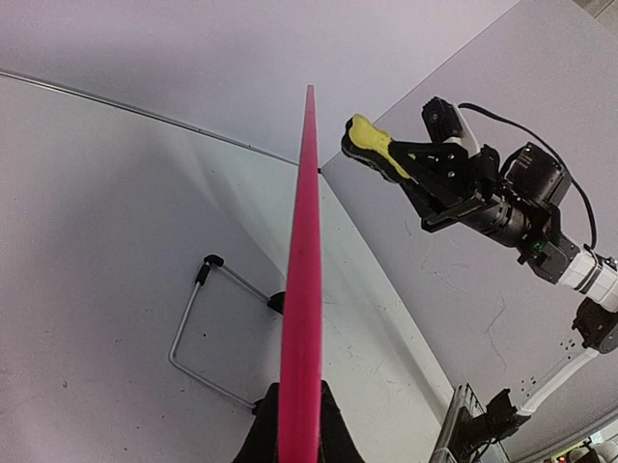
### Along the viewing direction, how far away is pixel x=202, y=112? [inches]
22.9 inches.

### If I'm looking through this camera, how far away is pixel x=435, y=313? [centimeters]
78.4 centimeters.

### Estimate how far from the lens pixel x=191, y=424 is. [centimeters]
23.6 centimeters.

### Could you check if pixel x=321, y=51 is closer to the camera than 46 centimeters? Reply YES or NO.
NO.

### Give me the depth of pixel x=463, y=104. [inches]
30.3 inches.

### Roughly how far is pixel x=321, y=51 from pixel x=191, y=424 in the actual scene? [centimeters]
64.1 centimeters.

